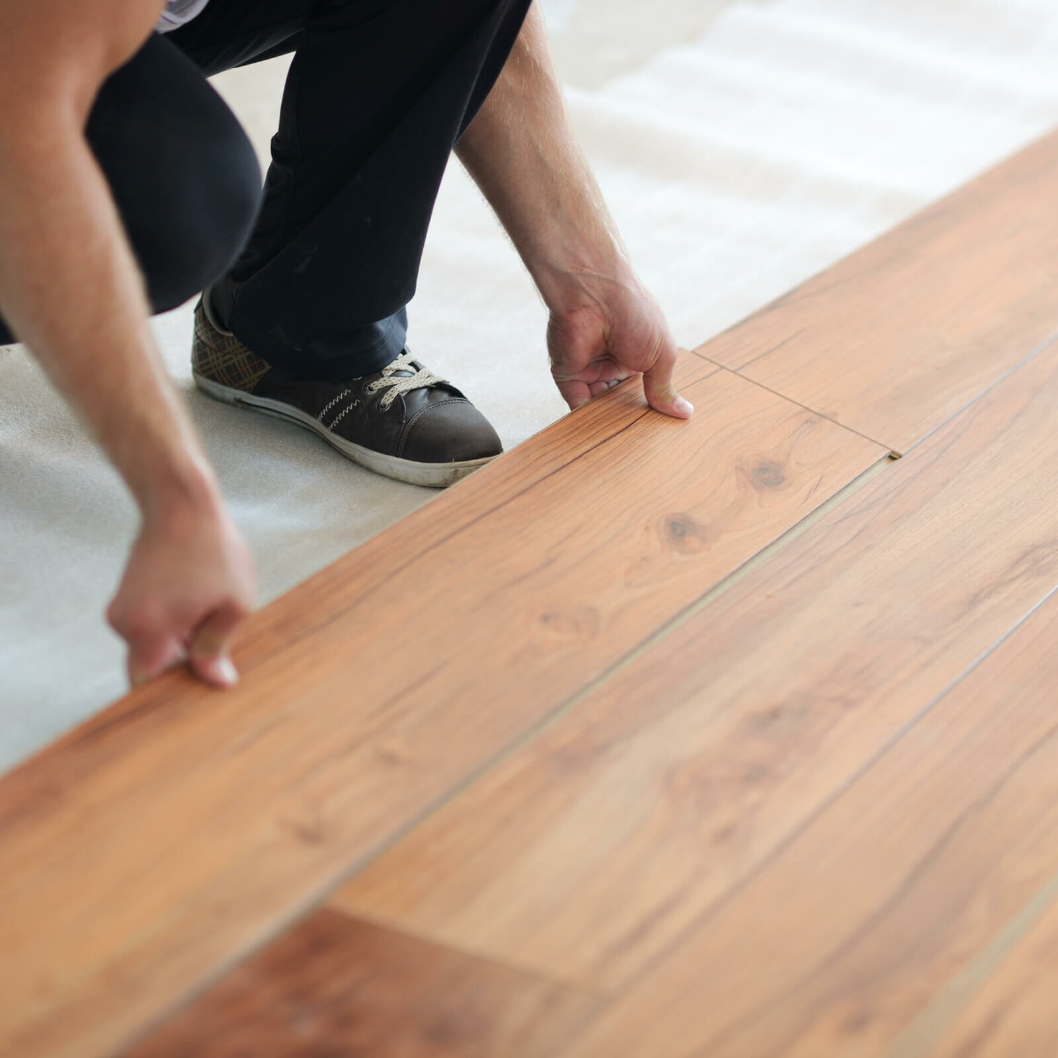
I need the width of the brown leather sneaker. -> 0.3 feet
